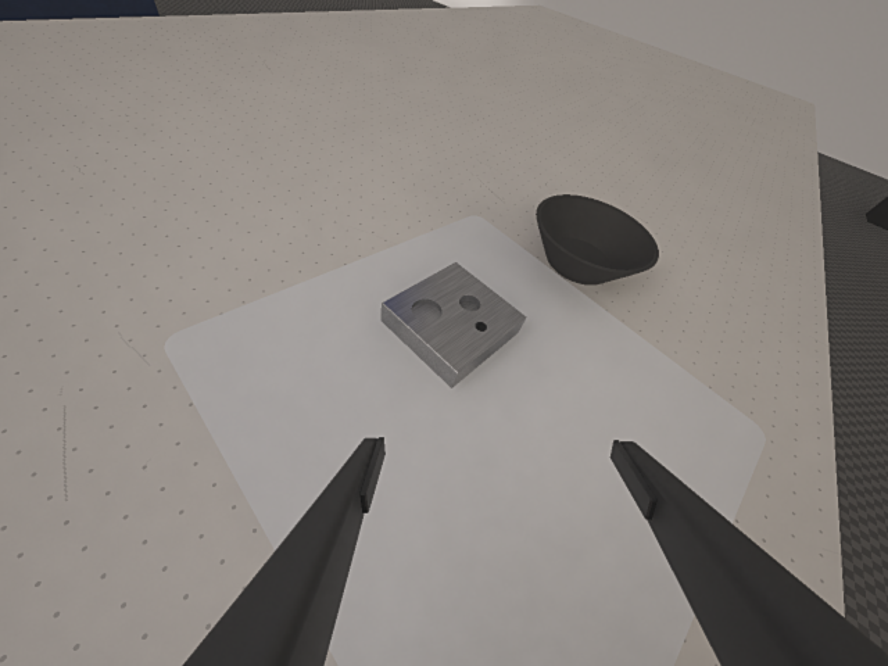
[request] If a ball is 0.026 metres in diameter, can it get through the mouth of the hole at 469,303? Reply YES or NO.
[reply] NO
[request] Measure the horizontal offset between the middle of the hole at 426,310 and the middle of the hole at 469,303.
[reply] 0.032 metres
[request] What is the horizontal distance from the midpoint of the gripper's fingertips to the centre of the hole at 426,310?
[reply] 0.122 metres
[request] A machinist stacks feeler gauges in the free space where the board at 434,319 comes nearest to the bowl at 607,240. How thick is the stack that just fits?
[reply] 0.065 metres
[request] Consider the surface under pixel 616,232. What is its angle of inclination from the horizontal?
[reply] 56 degrees
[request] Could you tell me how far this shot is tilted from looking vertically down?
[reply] 40 degrees
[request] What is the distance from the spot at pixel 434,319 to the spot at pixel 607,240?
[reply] 0.206 metres
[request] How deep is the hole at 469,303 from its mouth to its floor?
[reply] 0.006 metres
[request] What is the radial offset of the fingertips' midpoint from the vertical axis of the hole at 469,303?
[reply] 0.134 metres
